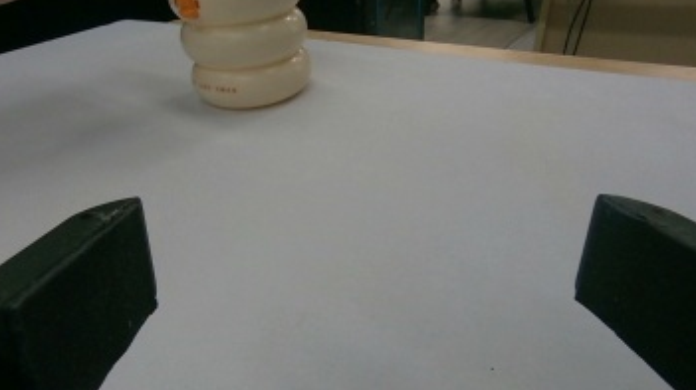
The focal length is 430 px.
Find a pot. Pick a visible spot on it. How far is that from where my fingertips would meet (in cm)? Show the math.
Where the fingertips would meet: pixel (368, 244), depth ≈ 11.2 cm
Pot: pixel (240, 42), depth ≈ 31.6 cm
Forward = object depth − fingertip depth = 31.6 − 11.2 = 20.4 cm
Right of the fingertips ≈ -7.8 cm
Down from the fingertips ≈ -13.7 cm
Distance = √(forward² + right² + down²) = √(20.4² + (-7.8)² + (-13.7)²) = 25.8 cm
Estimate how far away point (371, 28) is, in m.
1.638
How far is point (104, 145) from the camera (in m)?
0.322
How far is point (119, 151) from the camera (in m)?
0.312
